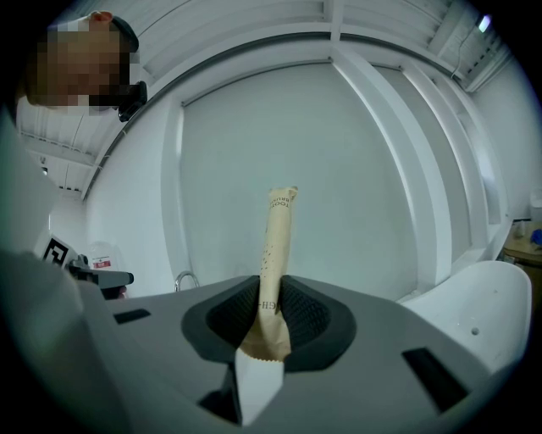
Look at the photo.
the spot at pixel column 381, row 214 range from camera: 61.9cm
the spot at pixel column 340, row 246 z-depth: 64.8cm
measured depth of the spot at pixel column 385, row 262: 59.3cm
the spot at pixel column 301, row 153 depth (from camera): 71.8cm
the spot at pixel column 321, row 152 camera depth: 70.0cm
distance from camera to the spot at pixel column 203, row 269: 77.0cm
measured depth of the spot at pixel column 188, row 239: 80.8cm
